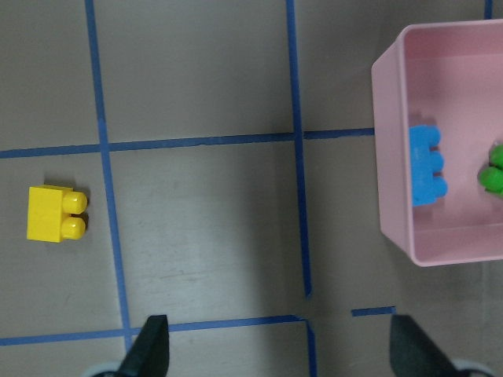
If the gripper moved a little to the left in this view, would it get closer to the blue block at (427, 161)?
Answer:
no
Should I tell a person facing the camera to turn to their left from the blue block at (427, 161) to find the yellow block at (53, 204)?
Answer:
no
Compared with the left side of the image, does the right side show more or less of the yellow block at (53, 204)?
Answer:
less
